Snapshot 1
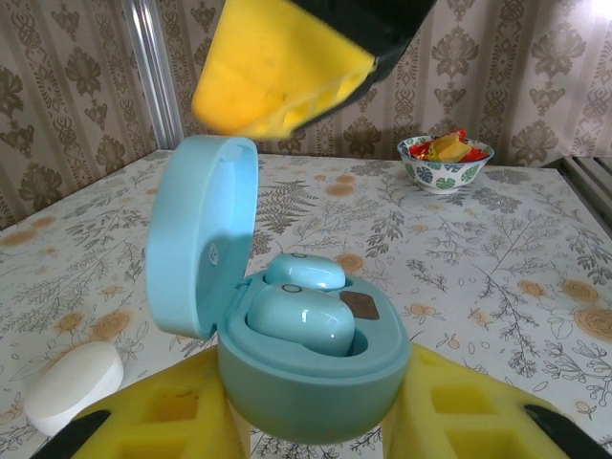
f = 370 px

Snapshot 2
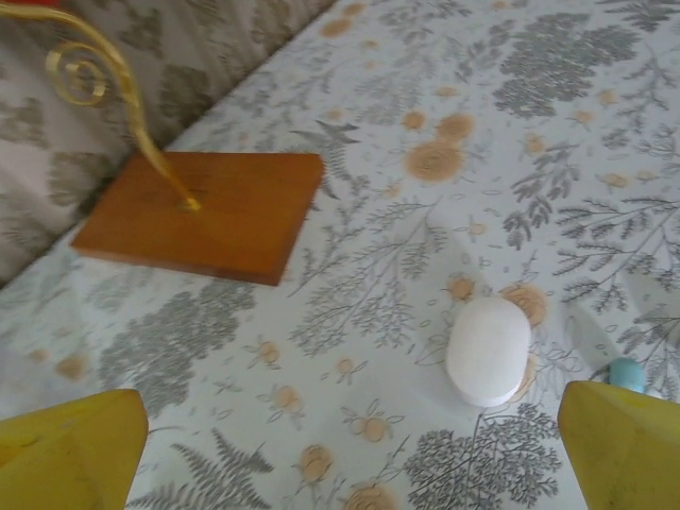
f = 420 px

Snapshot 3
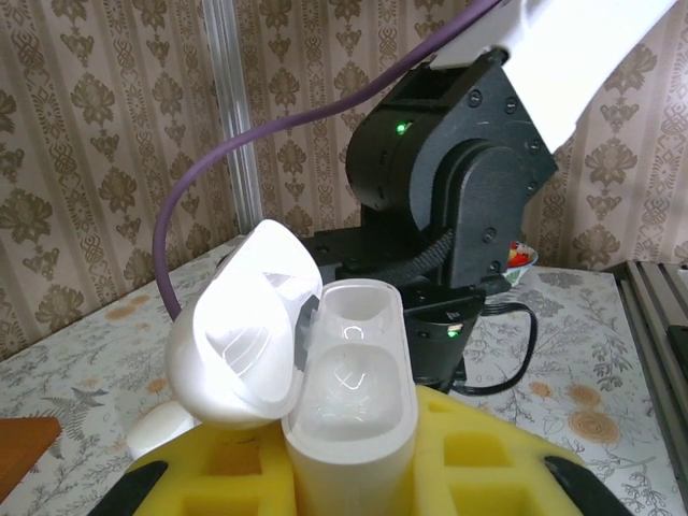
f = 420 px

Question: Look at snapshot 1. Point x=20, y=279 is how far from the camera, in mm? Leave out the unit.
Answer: 374

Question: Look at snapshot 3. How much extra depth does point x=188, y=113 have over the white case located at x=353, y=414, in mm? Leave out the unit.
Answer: 704

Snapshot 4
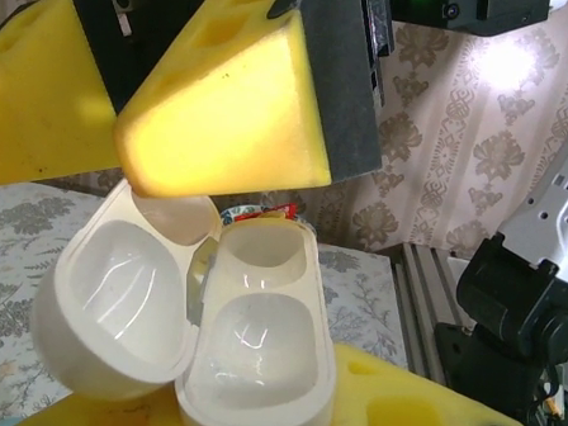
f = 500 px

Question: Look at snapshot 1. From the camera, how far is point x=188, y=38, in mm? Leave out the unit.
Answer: 673

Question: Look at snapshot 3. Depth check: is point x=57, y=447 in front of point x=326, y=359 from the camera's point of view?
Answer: no

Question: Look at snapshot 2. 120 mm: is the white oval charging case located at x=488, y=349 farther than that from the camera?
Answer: yes

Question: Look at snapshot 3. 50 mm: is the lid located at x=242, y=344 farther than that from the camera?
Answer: yes

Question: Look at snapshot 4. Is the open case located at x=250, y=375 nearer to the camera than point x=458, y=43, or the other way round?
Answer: open case located at x=250, y=375

